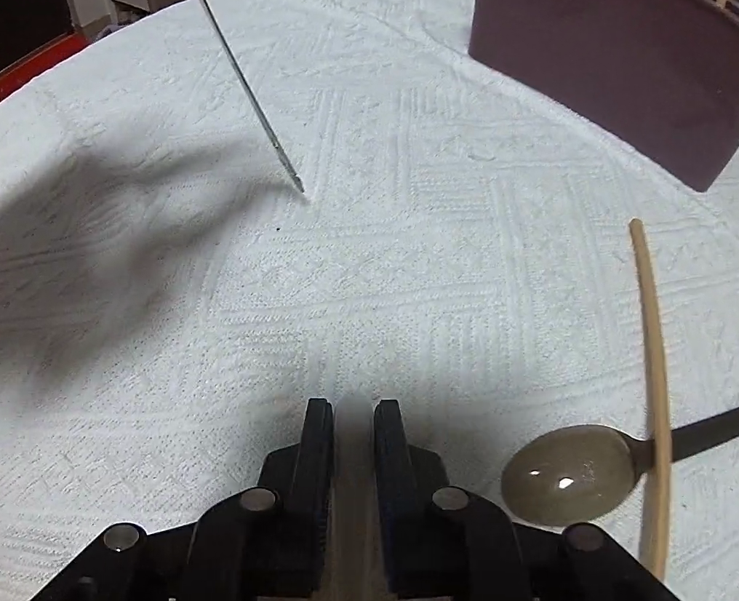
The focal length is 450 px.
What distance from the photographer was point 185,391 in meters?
0.137

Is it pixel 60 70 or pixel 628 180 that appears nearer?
pixel 628 180

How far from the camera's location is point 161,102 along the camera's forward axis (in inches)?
8.72

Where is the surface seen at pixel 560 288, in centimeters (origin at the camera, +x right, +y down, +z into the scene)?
(7.5, -0.5, 16.6)

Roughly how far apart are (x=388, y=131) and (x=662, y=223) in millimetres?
148

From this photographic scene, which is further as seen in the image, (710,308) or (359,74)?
(359,74)

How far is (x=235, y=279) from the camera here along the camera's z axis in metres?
0.161

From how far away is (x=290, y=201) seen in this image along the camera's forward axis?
0.182 metres

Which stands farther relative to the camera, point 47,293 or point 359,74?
point 359,74

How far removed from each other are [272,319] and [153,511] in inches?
3.01

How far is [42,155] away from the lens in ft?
0.648

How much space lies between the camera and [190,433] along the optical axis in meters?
0.130

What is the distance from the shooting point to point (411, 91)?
231 mm

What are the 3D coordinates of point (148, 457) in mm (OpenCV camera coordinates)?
(-70, 50, 124)

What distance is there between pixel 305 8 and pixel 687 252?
308 millimetres

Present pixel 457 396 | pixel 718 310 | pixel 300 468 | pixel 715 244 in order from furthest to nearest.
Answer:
pixel 715 244
pixel 718 310
pixel 457 396
pixel 300 468

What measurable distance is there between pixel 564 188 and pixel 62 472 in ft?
0.787

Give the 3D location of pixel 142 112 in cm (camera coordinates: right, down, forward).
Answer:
(-12.9, -10.8, 21.7)

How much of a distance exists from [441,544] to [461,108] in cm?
21.5

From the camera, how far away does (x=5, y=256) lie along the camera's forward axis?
0.528ft

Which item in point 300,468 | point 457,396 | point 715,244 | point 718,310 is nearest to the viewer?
point 300,468

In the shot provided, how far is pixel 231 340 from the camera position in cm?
14.7

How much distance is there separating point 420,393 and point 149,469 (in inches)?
3.57
